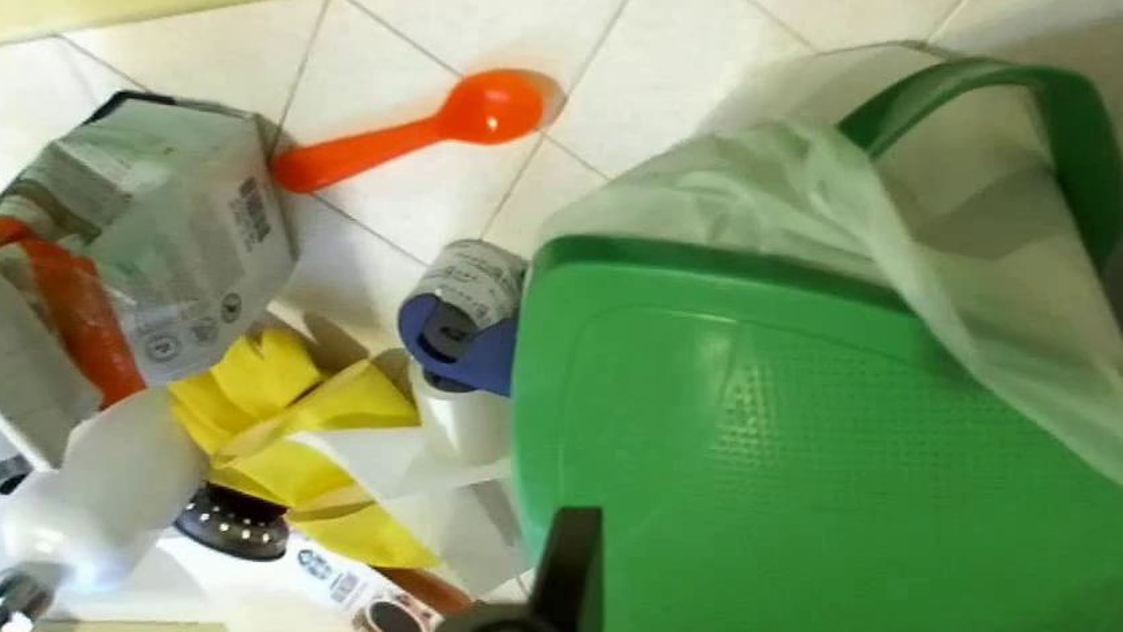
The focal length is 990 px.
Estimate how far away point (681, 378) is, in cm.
25.0
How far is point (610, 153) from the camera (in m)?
0.464
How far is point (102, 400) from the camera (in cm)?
45.4
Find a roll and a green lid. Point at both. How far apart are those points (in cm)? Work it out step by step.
Roll: pixel (469, 289), depth ≈ 48.4 cm
Green lid: pixel (806, 494), depth ≈ 25.6 cm
Gap in the image plane ≈ 16.3 cm
Depth gap = 48.4 - 25.6 = 22.8 cm
Total distance = √(gap in the image plane² + depth gap²) = √(16.3² + 22.8²) = 28.0 cm
